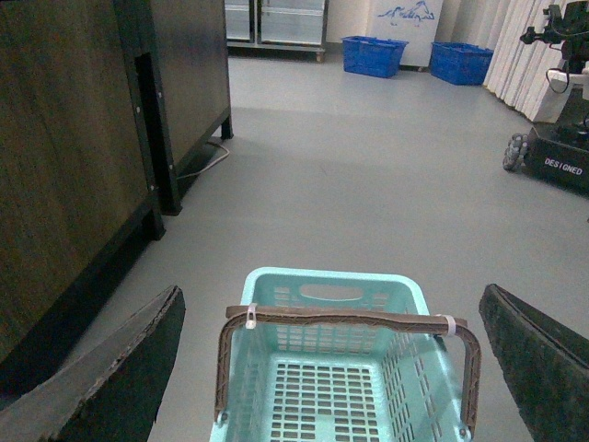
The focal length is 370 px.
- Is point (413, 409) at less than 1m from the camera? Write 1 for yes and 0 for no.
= 1
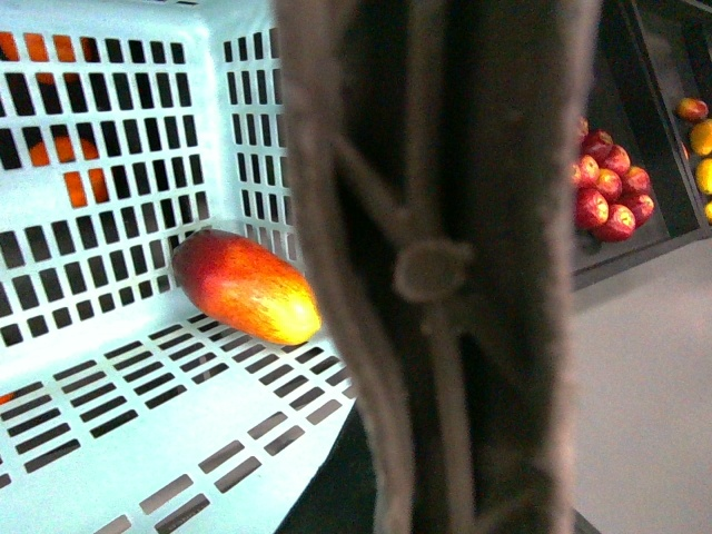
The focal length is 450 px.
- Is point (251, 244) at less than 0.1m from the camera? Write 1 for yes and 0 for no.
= 0
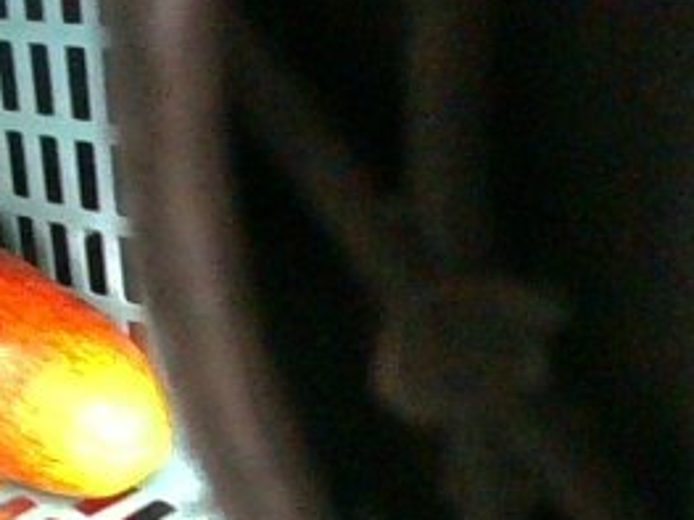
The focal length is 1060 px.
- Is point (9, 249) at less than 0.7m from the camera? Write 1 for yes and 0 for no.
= 1
